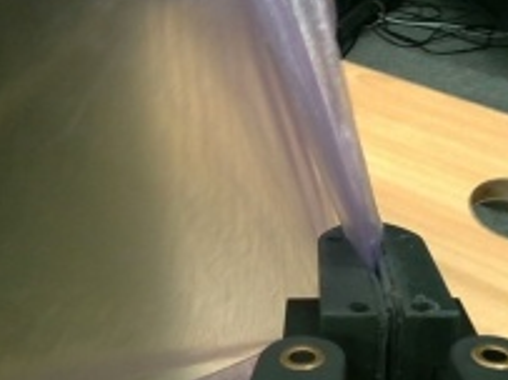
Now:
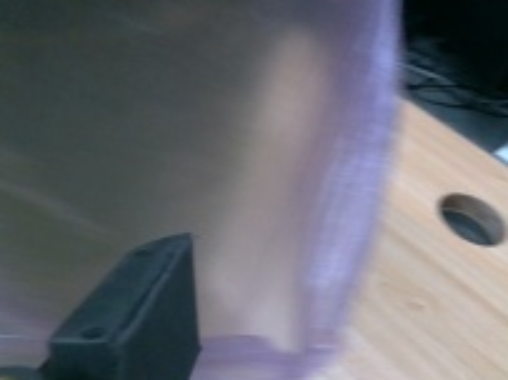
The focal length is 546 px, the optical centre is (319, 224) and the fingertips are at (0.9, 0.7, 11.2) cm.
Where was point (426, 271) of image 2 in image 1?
[474, 297]
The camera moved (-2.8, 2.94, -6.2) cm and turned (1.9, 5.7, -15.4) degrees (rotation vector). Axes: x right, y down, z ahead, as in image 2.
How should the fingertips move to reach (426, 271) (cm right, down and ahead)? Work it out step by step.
In image 1: (474, 297)
Lens distortion: small
Without the rotation = (474, 297) rotated by (-1.9, -5.7, 15.4) degrees = (391, 344)
Shift in y = 344 - 271 = 73 px
Pixels from centre = 344 - 224 = 120 px
Depth = (focal length * move down - pixels from centre * move ahead) / shift = (546 * 2.94 - 120 * (-6.2)) / 73 = (1605.24 - (-744)) / 73 = 2349.24 / 73 = 32.2 cm
Right of the camera = (x - centre x) * depth / focal length = (426 - 319) * 32.2 / 546 = 6.3 cm
Down from the camera = (y - centre y) * depth / focal length = (271 - 224) * 32.2 / 546 = 2.8 cm
From the fingertips = (right, down, depth) - fingertips = (6.3, 2.8, 32.2) - (0.9, 0.7, 11.2) = (5.4, 2.1, 21.0) cm
If I closed now, would that point be between the fingertips? no
